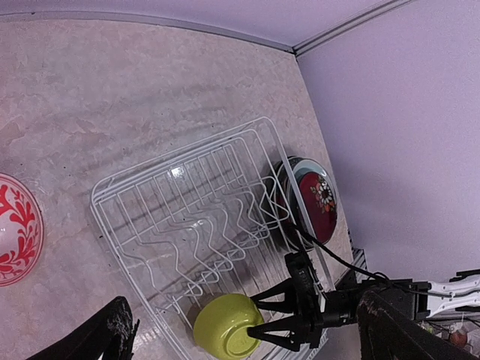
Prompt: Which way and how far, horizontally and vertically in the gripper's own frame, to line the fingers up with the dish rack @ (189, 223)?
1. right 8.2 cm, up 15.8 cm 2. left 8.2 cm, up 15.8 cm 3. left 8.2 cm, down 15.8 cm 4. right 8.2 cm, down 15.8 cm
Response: 3

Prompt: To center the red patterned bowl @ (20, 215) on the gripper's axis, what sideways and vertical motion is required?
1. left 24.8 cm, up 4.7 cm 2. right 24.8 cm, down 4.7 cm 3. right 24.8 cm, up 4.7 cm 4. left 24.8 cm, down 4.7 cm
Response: 4

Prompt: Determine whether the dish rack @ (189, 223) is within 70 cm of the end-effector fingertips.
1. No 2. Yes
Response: 2

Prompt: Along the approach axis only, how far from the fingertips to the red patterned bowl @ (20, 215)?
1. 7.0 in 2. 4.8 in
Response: 2

